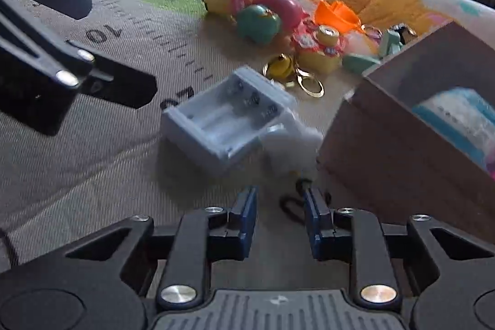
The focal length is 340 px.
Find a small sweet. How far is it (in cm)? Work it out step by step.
Position in the image: (257, 23)
Edge pixels: (250, 38), (265, 7)
Size in the image = sqrt((265 - 250)^2 + (38 - 7)^2) = 34 px
Real size: about 3.1 cm
Distance = focal length * real size / size in the image = 340 * 3.1 / 34 = 31.0 cm
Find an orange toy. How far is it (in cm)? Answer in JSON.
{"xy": [338, 17], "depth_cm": 32.1}
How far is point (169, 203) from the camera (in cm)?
17.1
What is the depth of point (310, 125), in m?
0.243
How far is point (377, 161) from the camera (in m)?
0.184
